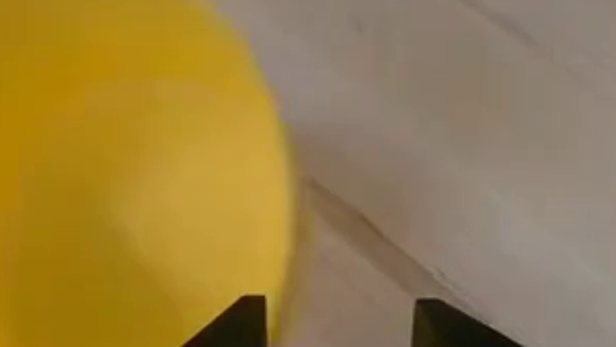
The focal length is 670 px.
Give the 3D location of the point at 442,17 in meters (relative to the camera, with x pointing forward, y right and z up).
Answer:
(0.233, 0.045, 0.053)

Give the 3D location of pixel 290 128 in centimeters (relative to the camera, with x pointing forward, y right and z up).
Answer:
(23.6, -0.6, 1.5)

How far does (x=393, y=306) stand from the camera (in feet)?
0.73

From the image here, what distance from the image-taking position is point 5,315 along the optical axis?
0.538 ft

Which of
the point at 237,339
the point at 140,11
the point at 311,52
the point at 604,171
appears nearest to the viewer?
the point at 237,339

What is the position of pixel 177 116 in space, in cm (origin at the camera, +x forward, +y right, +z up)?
(15.8, -3.1, 1.3)

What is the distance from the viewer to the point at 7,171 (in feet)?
0.55

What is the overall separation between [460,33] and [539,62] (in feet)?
0.09

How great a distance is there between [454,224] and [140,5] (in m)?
0.13

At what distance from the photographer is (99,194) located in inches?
6.48

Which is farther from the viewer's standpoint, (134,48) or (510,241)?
(510,241)

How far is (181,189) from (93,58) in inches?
1.47

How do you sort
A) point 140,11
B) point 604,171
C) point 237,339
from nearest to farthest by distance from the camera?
1. point 237,339
2. point 140,11
3. point 604,171

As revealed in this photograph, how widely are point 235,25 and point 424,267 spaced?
109 millimetres

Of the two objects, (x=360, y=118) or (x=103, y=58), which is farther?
(x=360, y=118)

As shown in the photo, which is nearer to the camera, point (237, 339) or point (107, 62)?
point (237, 339)

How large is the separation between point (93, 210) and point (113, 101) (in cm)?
2.8

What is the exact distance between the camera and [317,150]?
0.23 metres

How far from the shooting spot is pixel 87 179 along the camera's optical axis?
0.542 feet

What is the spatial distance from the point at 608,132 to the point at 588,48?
0.03 meters

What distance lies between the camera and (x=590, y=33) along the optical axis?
0.736 ft

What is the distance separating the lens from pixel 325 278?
0.744ft

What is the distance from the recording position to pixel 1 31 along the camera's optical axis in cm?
15.4
